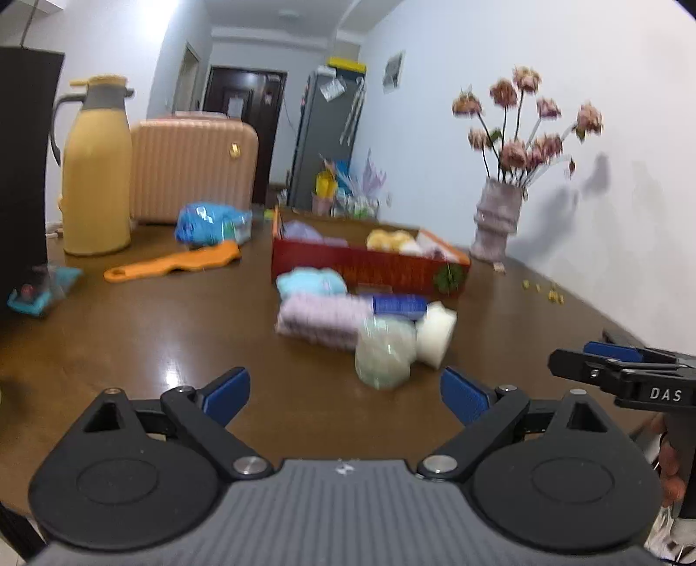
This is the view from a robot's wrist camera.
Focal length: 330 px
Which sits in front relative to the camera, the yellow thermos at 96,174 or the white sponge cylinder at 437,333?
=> The white sponge cylinder
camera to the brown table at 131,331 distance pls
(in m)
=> Roughly 0.284m
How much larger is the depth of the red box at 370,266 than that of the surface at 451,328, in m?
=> Roughly 0.161m
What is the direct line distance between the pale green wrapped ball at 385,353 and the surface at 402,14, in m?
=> Roughly 2.920m
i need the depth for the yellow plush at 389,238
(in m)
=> Roughly 0.645m
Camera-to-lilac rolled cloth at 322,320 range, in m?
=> Roughly 0.327m
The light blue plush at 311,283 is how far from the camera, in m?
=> Roughly 0.399m
